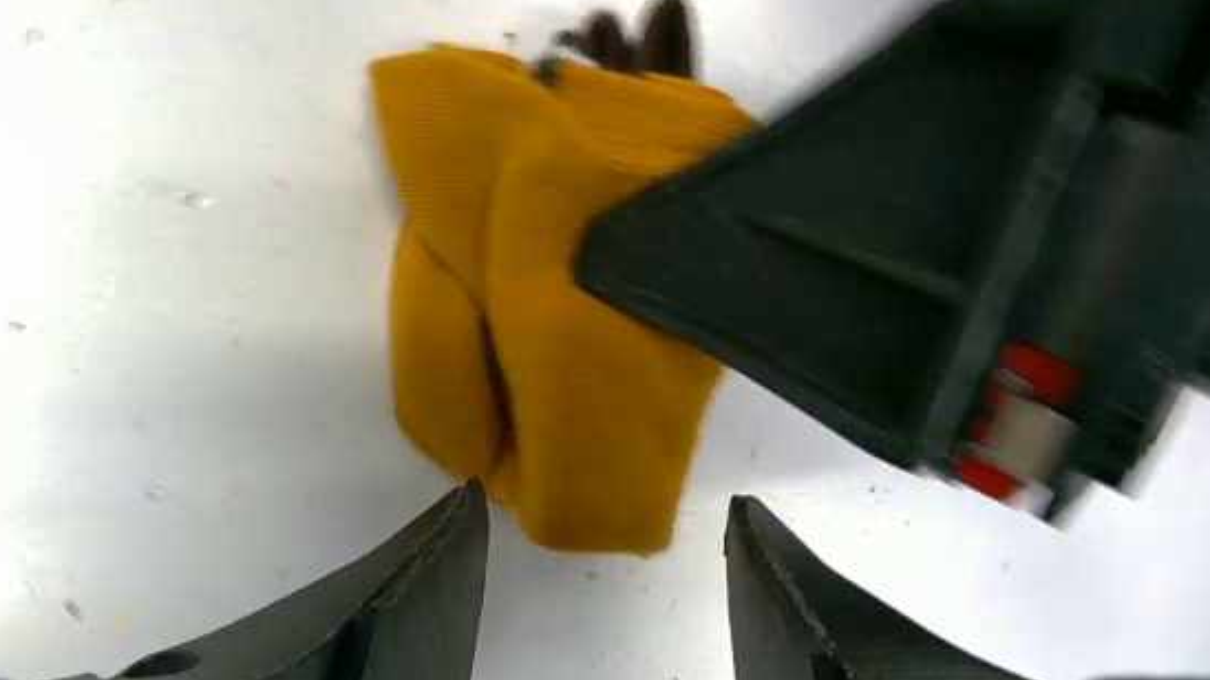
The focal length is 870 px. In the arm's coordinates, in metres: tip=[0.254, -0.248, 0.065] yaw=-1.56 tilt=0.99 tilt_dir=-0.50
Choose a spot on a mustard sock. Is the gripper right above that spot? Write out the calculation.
Mustard sock: pixel (579, 438)
Where the gripper would land: (532, 491)
Error right in the picture ≈ 0.006 m
Error up in the picture ≈ 0.011 m
Picture right, in the arm's axes = (cos(yaw), sin(yaw)) = (cos(-1.56), sin(-1.56)) = (0.011, -1.000)
Picture up, in the arm's axes = (-sin(yaw), cos(yaw)) = (1.000, 0.011)
Move = error right × picture right + error up × picture up = 0.006 × (0.011, -1.000) + 0.011 × (1.000, 0.011) = (0.011, -0.006) m
New position = tip + move = (0.254, -0.248) + (0.011, -0.006) = (0.265, -0.254) m
Distance to move = √(0.011² + (-0.006)²) = 0.013 m
Lined up (within 0.02 m)? 0.013 < 0.02, so yes
